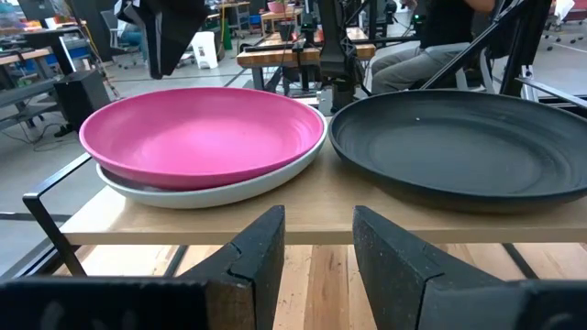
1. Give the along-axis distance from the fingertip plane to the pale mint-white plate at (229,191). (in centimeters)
7.9 cm in the pointing direction.
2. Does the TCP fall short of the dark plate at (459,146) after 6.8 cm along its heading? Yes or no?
yes
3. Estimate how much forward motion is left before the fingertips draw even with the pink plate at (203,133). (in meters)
0.202 m in the pointing direction.
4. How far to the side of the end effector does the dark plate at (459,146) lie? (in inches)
Something like 5.5 in to the right.
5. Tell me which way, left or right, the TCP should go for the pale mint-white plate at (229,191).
My answer: left.
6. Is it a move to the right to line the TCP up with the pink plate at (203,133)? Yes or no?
no
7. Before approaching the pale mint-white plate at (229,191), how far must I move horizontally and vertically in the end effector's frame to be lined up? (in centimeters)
It's 5.3 cm to the left and 2.5 cm down in the gripper's frame.
